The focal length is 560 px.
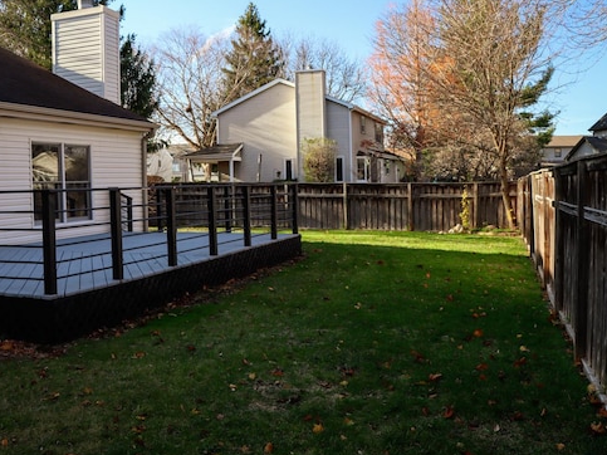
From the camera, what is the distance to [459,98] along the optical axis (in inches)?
618

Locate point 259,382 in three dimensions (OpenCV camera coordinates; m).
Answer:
(-0.35, 1.22, 4.41)

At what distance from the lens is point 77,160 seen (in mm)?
11211

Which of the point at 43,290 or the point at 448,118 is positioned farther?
the point at 448,118

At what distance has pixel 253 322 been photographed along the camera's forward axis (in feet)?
20.4

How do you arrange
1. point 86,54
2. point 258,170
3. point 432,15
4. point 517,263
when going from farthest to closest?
point 258,170
point 432,15
point 86,54
point 517,263

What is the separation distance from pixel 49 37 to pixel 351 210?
16824 millimetres

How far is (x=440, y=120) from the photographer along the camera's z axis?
17.9 meters

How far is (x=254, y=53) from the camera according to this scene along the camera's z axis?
4015cm

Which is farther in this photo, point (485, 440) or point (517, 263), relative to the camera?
point (517, 263)

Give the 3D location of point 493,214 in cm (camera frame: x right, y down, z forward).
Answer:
(539, -38, 1626)

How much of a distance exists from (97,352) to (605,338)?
4.13 m

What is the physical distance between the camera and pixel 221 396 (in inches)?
162

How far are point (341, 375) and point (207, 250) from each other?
4.69 m

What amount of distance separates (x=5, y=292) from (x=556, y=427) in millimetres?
5072

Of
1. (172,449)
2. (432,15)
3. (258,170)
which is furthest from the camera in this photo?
(258,170)

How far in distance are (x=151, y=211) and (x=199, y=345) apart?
1035 centimetres

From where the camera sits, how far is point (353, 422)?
12.0 feet

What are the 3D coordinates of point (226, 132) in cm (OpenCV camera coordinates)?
(-404, -500, 2906)

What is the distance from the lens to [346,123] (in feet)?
89.3

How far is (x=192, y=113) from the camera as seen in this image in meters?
38.5

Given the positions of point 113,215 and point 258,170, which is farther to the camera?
point 258,170

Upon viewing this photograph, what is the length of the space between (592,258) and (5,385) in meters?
4.59
